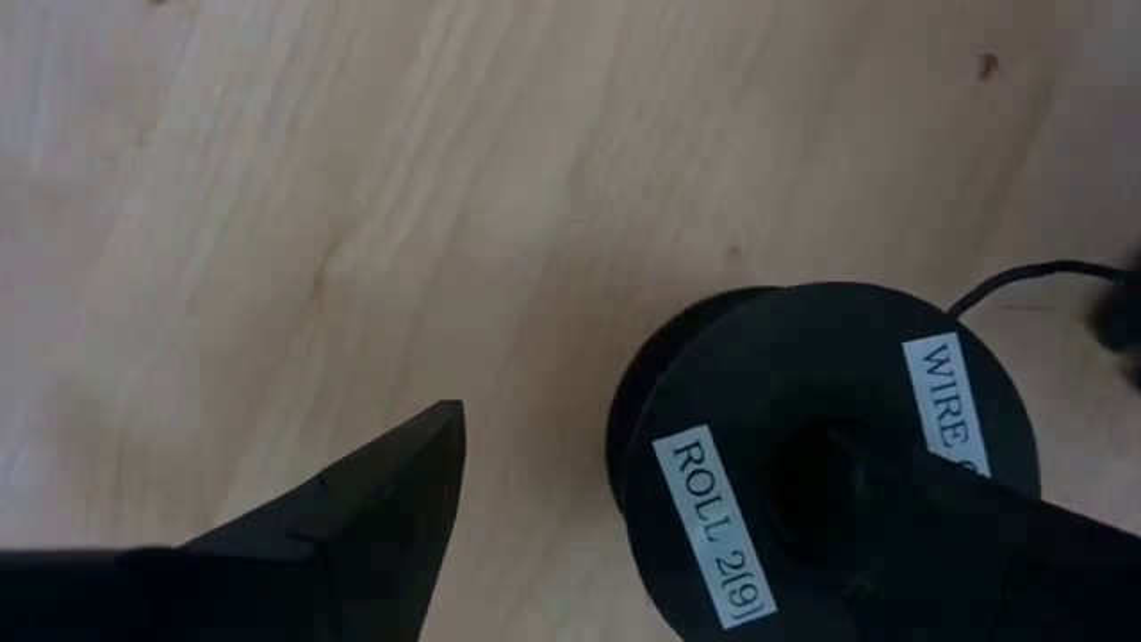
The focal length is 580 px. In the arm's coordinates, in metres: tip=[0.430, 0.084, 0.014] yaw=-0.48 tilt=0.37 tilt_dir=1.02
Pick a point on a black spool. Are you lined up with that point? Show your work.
Black spool: pixel (813, 473)
Spot straight below the gripper: (627, 426)
Offset right in the image ≈ 0.027 m
Offset up in the image ≈ -0.005 m
Image right, in the arm's axes = (cos(yaw), sin(yaw)) = (cos(-0.48), sin(-0.48)) = (0.887, -0.462)
Image up, in the arm's axes = (-sin(yaw), cos(yaw)) = (0.462, 0.887)
Move = offset right × image right + offset up × image up = 0.027 × (0.887, -0.462) + (-0.005) × (0.462, 0.887) = (0.022, -0.017) m
Goal = tip + move = (0.430, 0.084) + (0.022, -0.017) = (0.452, 0.067) m
Length of the move = √(0.022² + (-0.017)²) = 0.028 m
Lined up (within 0.02 m)? 0.028 ≥ 0.02, so no
